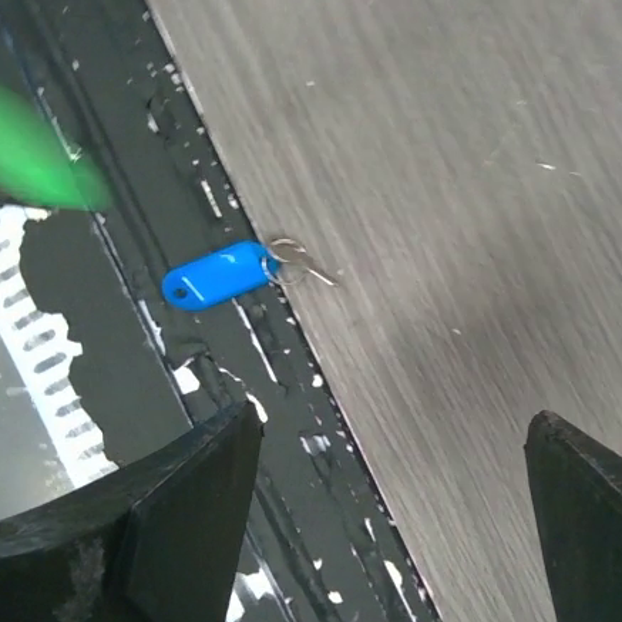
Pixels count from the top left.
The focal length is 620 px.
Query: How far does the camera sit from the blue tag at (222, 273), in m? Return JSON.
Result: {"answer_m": 0.248}
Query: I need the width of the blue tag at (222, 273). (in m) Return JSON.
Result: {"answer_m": 0.019}
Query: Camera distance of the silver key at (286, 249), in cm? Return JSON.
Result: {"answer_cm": 25.3}
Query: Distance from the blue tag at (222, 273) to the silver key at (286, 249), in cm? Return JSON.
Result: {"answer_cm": 2.8}
